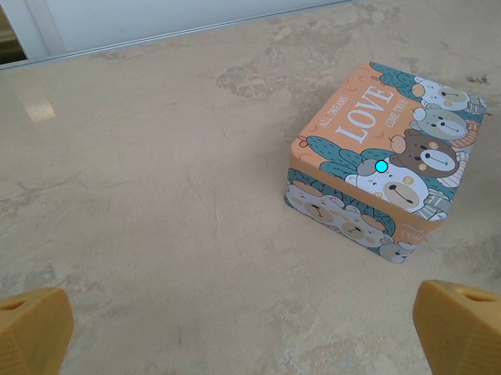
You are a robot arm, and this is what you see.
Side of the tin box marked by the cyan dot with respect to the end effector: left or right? Hmm, right.
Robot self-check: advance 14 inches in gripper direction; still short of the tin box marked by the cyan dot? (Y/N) N
